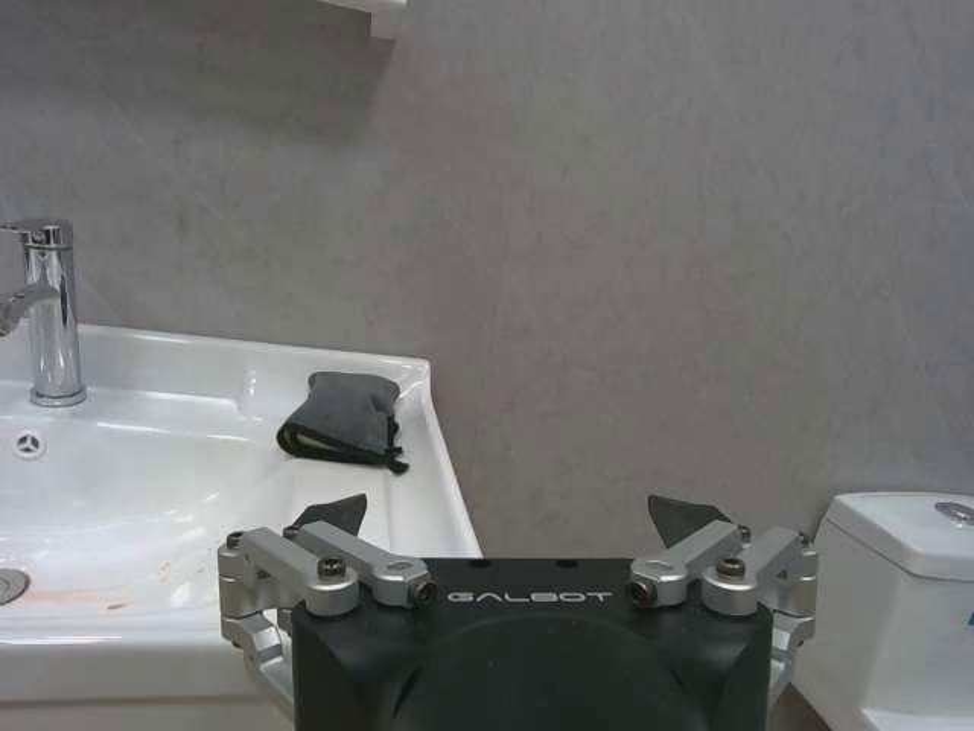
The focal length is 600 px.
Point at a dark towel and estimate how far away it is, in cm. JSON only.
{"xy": [346, 418], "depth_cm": 60.8}
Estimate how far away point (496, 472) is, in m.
0.84
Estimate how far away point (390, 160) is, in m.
0.69
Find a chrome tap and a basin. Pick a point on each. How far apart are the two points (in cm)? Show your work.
Chrome tap: at (46, 239), depth ≈ 56.8 cm
Basin: at (127, 483), depth ≈ 60.4 cm
Difference across the image ≈ 24.8 cm
Depth difference = 60.4 − 56.8 = 3.6 cm
Distance = √(difference across the image² + depth difference²) = √(24.8² + 3.6²) = 25.1 cm
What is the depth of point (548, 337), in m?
0.79
